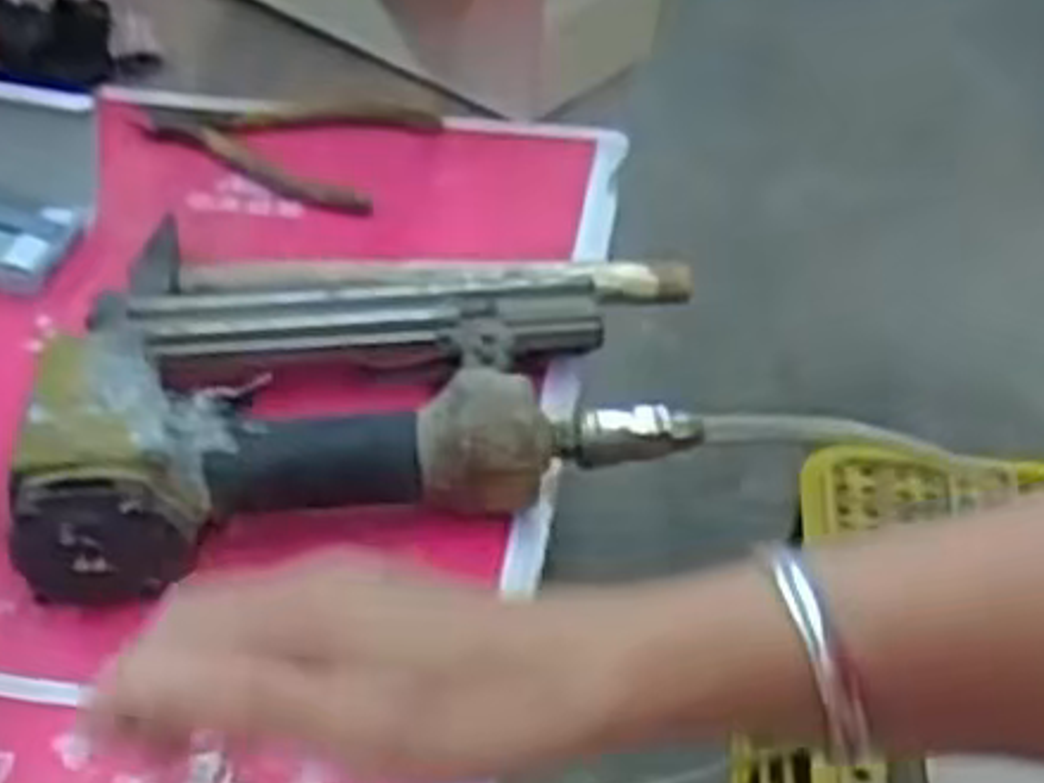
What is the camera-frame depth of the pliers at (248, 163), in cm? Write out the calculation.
Edges: (144, 129), (444, 129)
Real span across the view ≈ 15.5 cm
Span in pixels = 444 − 144 = 300 px
Focal length ≈ 1520 px
Distance = focal length × real span / span in pixels = 1520 × 15.5 / 300 = 78.5 cm
